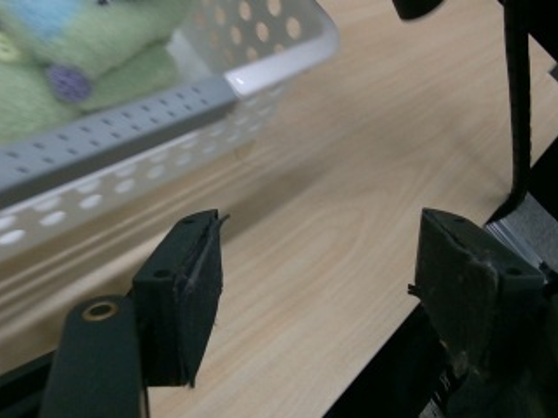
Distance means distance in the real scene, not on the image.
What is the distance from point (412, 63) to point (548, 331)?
30.9cm

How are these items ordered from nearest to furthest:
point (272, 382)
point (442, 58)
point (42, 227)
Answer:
point (42, 227), point (272, 382), point (442, 58)

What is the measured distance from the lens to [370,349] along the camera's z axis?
19.6 cm

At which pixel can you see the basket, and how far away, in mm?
[96, 138], 105 mm

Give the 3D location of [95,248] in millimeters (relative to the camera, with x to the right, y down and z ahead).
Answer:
(-81, 17, 169)

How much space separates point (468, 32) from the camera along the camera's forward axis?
0.389 metres

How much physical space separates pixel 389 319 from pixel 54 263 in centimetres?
16.7

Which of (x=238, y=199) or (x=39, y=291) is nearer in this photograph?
(x=39, y=291)

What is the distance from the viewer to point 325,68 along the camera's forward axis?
27.9 cm

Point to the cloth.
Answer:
[9, 86]

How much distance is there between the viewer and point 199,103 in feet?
0.396

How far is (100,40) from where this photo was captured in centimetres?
16.4

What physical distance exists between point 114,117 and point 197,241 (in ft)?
0.165

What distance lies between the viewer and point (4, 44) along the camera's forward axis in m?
0.151

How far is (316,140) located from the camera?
24.5 centimetres

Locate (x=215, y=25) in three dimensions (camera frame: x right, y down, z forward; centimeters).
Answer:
(-3.6, -10.3, 21.2)

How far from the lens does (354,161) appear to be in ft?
0.818

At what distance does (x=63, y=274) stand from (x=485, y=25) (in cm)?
46.9

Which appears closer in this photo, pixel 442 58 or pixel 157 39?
pixel 157 39
